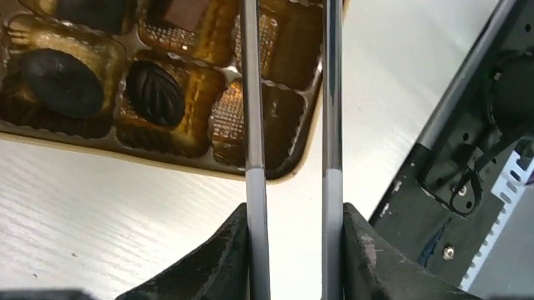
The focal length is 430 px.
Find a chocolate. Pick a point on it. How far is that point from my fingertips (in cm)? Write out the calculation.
Where the fingertips would meet: pixel (297, 210), depth ≈ 14.9 cm
Chocolate: pixel (64, 84), depth ≈ 18.4 cm
Ahead = object depth - fingertip depth = 18.4 - 14.9 = 3.5 cm
Right of the fingertips ≈ -10.0 cm
Down from the fingertips ≈ -4.9 cm
Total distance = √(ahead² + right² + down²) = √(3.5² + (-10.0)² + (-4.9)²) = 11.7 cm
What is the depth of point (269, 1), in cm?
21.8
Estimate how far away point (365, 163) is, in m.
0.305
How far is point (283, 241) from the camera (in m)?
0.287
